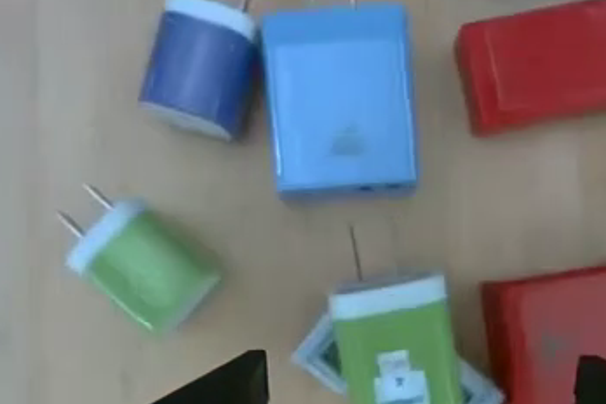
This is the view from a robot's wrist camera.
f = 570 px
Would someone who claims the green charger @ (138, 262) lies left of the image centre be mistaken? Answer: No
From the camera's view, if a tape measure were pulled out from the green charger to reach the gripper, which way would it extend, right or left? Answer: Right
